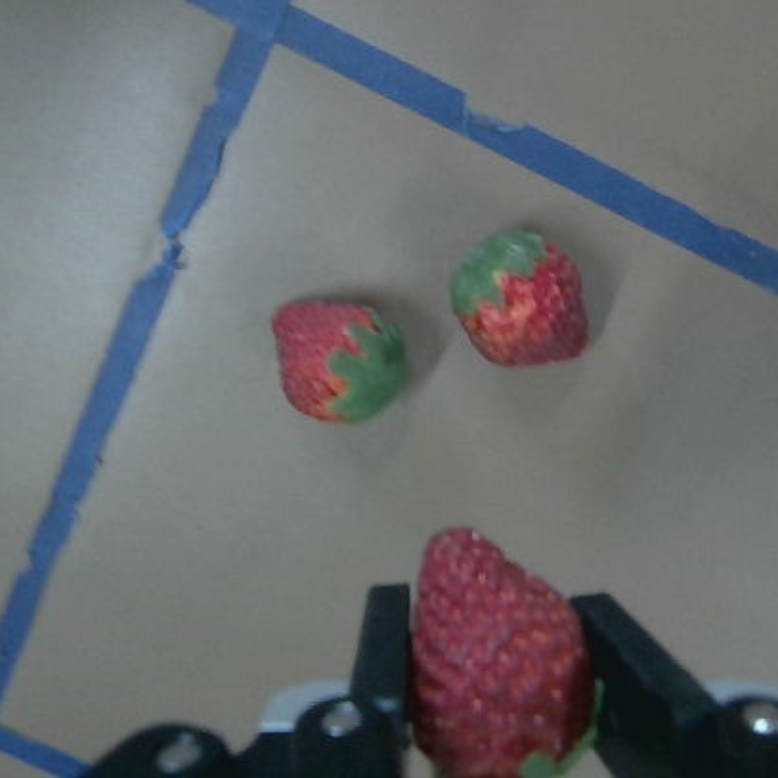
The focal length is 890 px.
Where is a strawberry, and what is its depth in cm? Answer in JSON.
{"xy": [499, 691], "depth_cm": 12.3}
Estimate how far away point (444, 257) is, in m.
0.234
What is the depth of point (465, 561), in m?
0.135
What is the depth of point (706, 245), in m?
0.228
